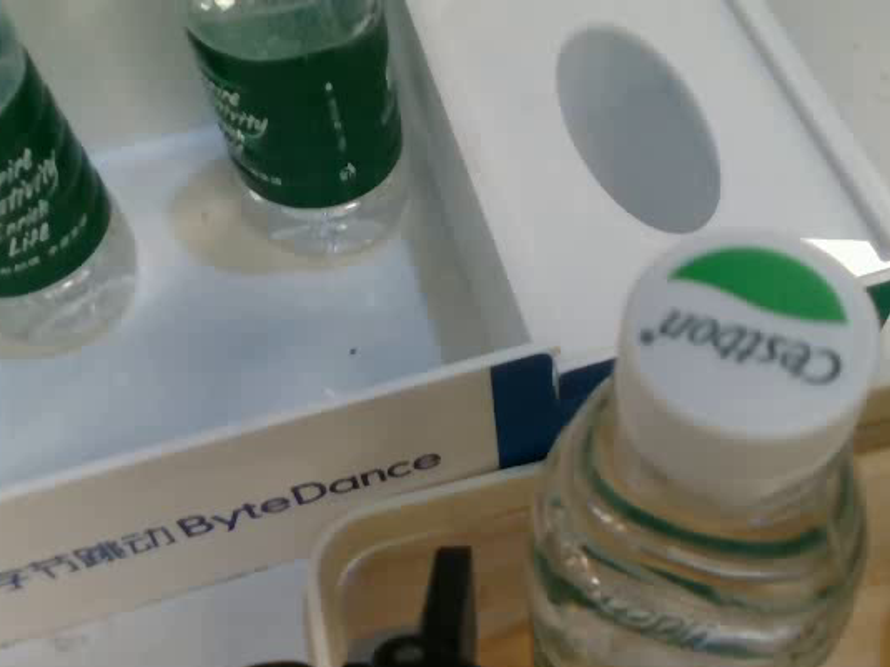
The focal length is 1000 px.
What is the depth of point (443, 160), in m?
0.34
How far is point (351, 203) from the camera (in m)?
0.34
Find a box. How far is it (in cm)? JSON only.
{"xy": [271, 391], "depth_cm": 34.5}
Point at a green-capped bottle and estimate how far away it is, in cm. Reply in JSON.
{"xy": [295, 70], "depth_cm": 28.9}
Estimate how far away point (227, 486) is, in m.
0.27
